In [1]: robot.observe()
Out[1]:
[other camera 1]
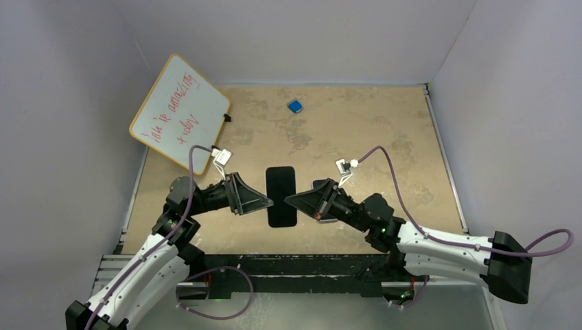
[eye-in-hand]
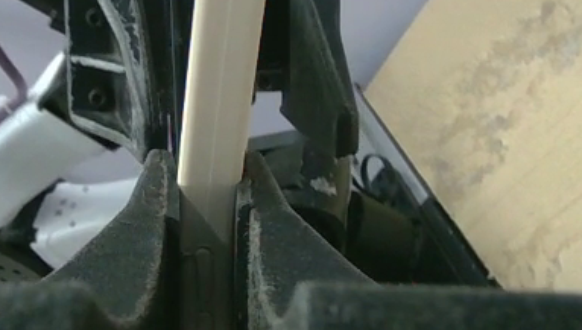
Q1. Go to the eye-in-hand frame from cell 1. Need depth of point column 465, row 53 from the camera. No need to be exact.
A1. 595mm.

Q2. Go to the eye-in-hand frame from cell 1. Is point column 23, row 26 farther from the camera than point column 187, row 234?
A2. Yes.

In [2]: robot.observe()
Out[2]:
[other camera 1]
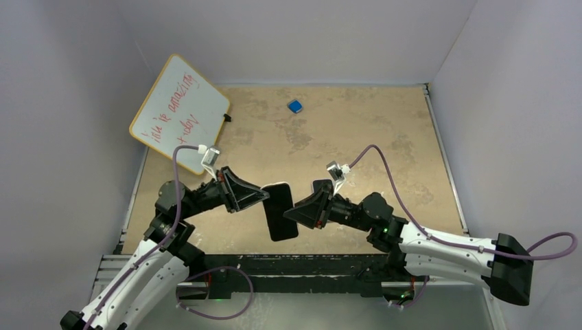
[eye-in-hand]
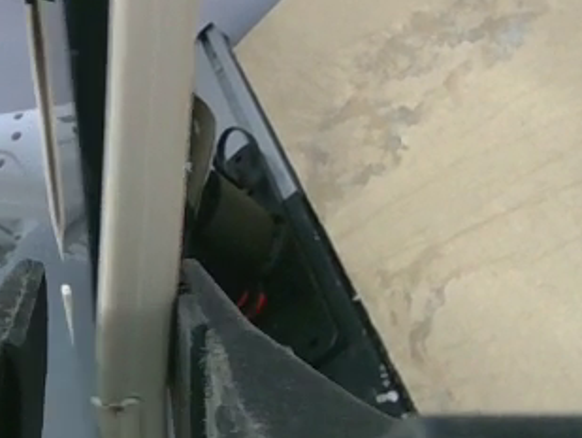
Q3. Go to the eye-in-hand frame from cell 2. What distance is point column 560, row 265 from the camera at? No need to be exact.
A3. 397mm.

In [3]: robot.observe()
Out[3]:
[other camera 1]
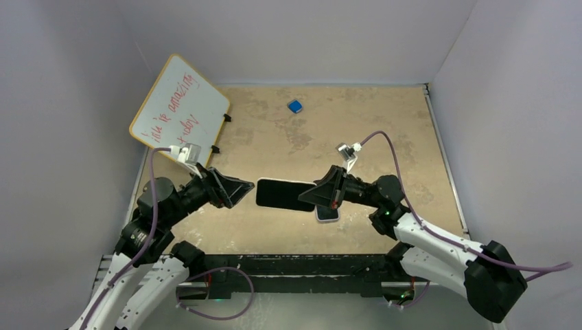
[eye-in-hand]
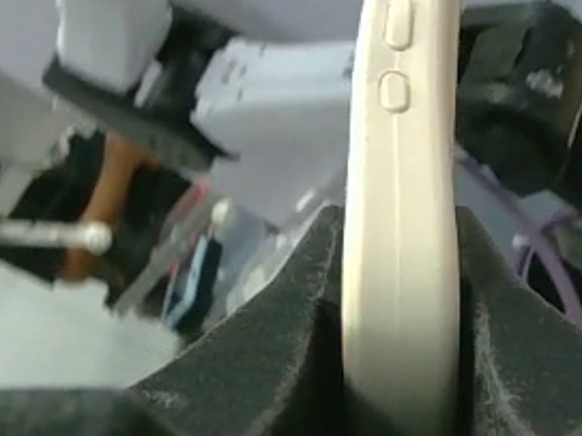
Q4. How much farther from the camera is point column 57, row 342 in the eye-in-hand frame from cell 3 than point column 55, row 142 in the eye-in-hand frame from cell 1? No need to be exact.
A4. 2452mm.

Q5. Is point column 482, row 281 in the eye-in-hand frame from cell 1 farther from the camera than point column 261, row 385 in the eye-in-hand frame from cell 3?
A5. Yes.

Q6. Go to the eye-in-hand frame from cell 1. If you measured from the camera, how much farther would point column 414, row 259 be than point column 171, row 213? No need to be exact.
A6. 396mm.

